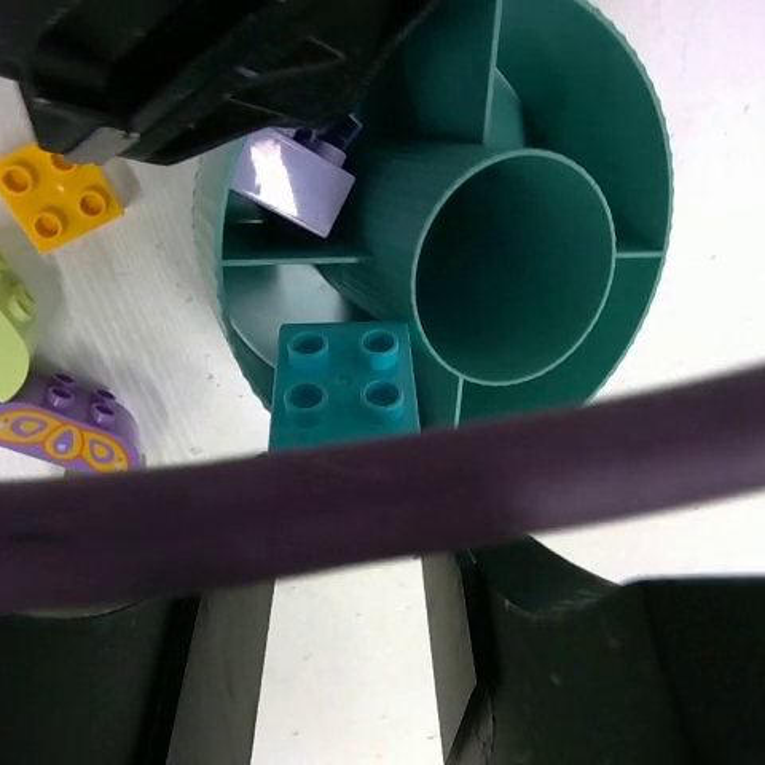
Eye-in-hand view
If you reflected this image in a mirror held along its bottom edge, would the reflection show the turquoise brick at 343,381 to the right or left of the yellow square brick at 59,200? right
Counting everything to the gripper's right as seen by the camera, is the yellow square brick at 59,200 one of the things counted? no
